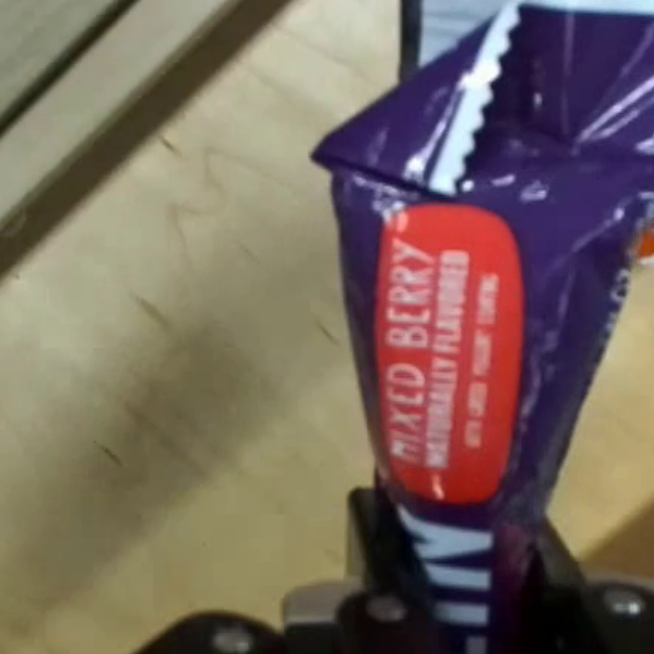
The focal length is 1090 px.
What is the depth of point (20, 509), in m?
0.335
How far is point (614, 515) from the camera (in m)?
0.345
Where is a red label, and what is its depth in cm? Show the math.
Location: (451, 256)
Edge pixels: (377, 350), (519, 356)
Size in the image = √((519 - 377)² + (356 - 350)²) = 142 px
True size ≈ 1.6 cm
Depth = focal length × true size / size in the image = 1090 × 1.6 / 142 = 12.3 cm
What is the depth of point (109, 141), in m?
0.302
